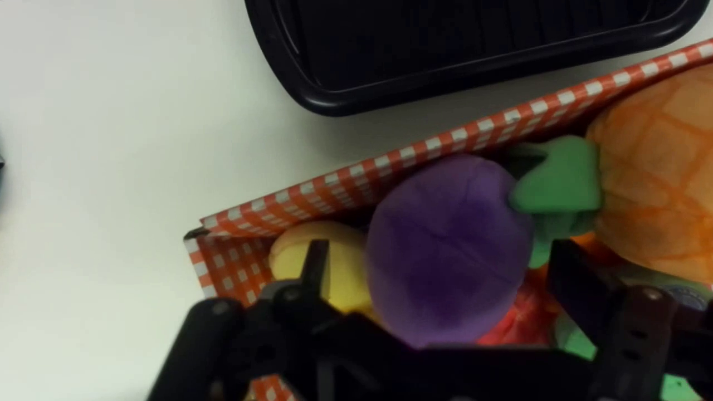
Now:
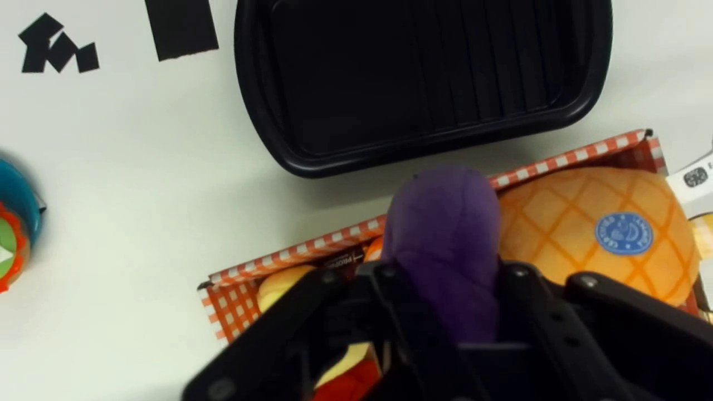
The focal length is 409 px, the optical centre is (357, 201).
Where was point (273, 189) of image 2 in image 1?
[284, 136]
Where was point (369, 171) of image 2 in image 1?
[405, 116]
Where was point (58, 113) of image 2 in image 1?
[21, 48]
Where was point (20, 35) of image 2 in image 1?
out of view
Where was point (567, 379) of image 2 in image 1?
on the gripper
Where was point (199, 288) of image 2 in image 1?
[187, 238]
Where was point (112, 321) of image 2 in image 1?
[81, 308]
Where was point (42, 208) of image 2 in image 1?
[1, 164]
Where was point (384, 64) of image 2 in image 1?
out of view
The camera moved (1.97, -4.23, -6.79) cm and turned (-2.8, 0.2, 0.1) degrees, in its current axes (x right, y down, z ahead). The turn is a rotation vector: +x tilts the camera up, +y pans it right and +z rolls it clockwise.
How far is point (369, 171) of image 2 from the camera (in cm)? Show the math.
In image 1: (405, 116)
Lens distortion: small
With the camera's turn undone = (405, 116) rotated by (2.8, -0.2, -0.1) degrees = (404, 95)
Parallax in y = 95 - 171 = -76 px
Pixels from centre = 95 - 201 = -106 px
Depth = (focal length * move down - pixels from centre * move ahead) / parallax = (409 * (-4.23) - (-106) * (-6.79)) / (-76) = (-1730.07 - 719.74) / (-76) = -2449.81 / (-76) = 32.2 cm
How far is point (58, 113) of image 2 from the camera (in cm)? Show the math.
In image 1: (21, 48)
Lens distortion: small
With the camera's turn undone = (21, 48) rotated by (2.8, -0.2, -0.1) degrees = (12, 25)
Parallax in y = 25 - 113 = -88 px
Pixels from centre = 25 - 201 = -176 px
Depth = (focal length * move down - pixels from centre * move ahead) / parallax = (409 * (-4.23) - (-176) * (-6.79)) / (-88) = (-1730.07 - 1195.04) / (-88) = -2925.11 / (-88) = 33.2 cm
